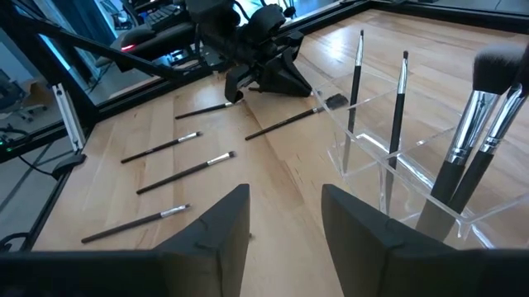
In a selfie-style mirrored version of this photo, is the silver ferrule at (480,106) on the left side? yes
A puck slides from the silver ferrule horizontally toward the right border of the image. Will it go over the image's central vertical line? no
